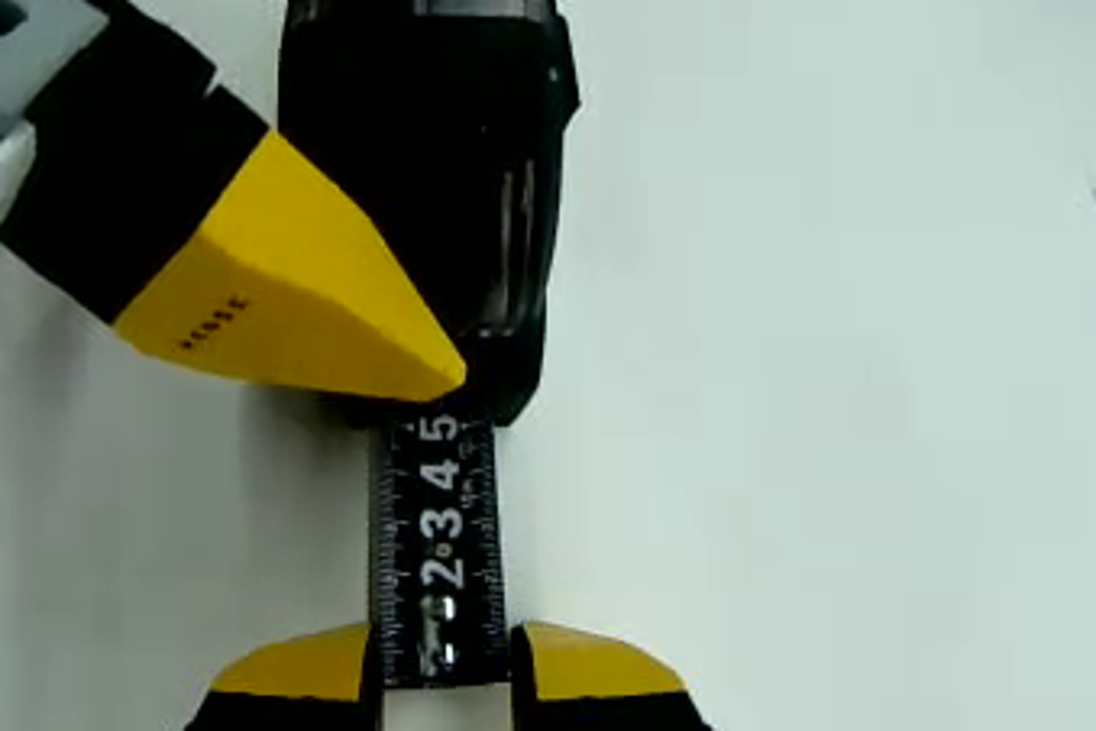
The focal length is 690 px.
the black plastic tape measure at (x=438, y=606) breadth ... 2.3 centimetres
